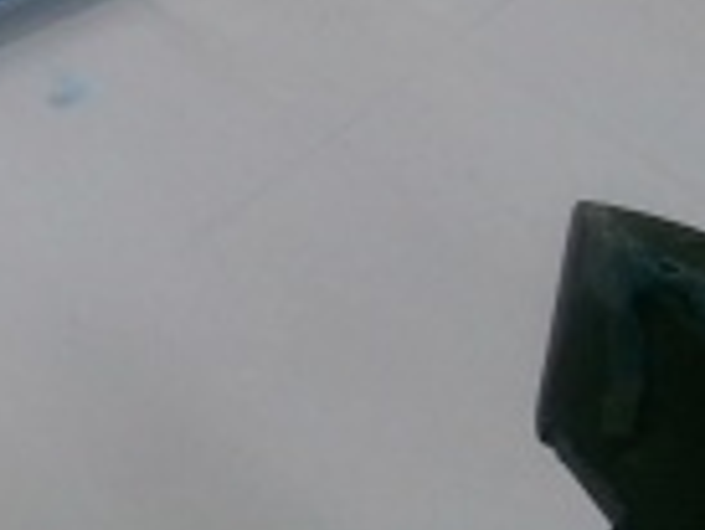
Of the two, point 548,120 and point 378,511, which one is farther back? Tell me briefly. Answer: Point 548,120, by depth.
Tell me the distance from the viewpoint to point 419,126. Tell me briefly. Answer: 28.9 centimetres.
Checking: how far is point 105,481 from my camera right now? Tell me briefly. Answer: Around 18.1 centimetres.
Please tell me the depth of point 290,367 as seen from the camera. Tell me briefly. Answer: Around 21.6 centimetres.
